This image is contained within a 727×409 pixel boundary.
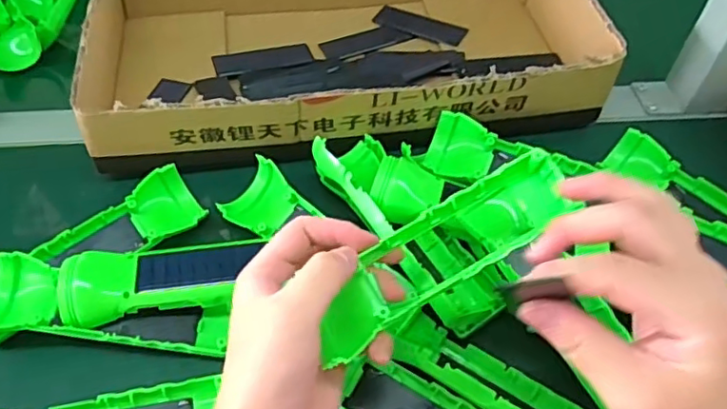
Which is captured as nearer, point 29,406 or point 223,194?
point 29,406

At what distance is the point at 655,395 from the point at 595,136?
29.9 centimetres

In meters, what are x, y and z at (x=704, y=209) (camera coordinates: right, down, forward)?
(0.253, 0.003, 0.464)

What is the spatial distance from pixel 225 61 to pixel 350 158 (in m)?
0.173

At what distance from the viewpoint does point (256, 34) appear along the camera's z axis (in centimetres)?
57.3

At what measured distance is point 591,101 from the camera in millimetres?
485

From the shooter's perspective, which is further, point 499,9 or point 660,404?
point 499,9

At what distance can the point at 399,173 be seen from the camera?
16.45 inches

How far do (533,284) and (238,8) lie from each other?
0.440 m

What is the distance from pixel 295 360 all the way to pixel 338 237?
0.072 meters

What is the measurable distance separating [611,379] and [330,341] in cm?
13.5

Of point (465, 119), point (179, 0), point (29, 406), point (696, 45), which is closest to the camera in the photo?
point (29, 406)

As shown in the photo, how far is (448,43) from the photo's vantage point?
1.861 ft

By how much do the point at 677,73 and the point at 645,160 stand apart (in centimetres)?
10.7

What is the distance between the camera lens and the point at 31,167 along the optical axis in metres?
0.463

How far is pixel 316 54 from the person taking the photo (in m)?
0.562

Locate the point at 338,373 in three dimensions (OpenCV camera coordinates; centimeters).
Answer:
(-1.4, 8.9, 32.2)

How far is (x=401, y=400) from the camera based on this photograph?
367 millimetres

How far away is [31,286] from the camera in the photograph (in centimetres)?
39.1

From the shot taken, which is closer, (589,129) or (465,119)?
(465,119)

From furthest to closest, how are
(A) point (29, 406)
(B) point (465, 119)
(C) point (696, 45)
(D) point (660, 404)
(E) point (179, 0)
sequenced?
(E) point (179, 0), (C) point (696, 45), (B) point (465, 119), (A) point (29, 406), (D) point (660, 404)

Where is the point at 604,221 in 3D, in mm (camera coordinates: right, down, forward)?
(107, 7, 276)

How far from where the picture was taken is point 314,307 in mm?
292
